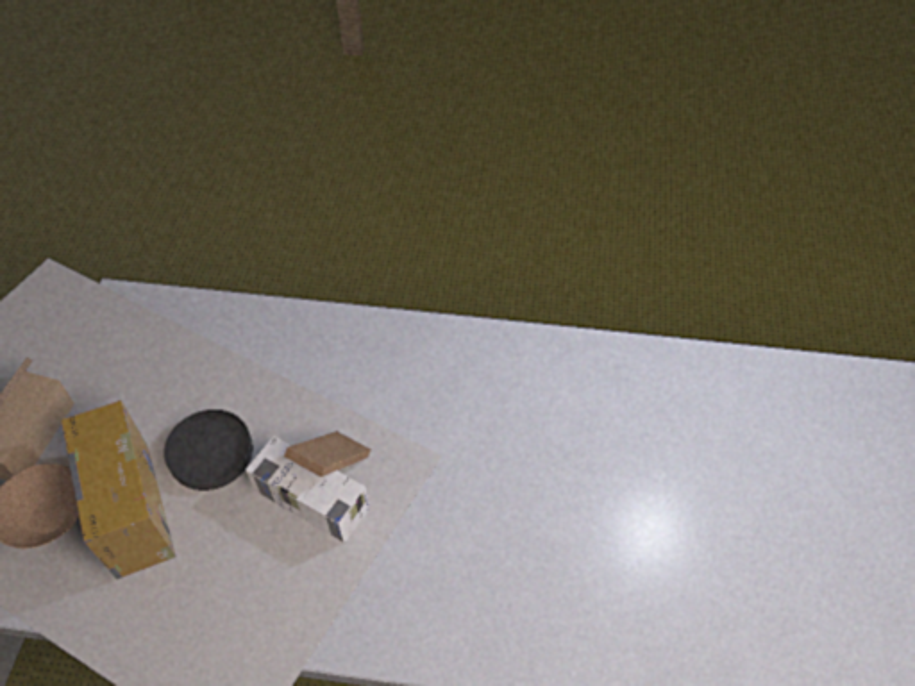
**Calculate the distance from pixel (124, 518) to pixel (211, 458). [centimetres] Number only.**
18.1

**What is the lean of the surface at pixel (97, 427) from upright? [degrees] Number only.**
90

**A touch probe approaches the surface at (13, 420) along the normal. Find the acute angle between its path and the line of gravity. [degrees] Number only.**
0

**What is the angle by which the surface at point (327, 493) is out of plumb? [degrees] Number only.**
90

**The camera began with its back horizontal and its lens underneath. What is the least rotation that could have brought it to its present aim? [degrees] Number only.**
36

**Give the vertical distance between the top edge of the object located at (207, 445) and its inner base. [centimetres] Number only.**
1.7

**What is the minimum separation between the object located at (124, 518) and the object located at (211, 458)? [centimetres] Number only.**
1.8

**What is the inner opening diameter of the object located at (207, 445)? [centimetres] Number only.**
10.8

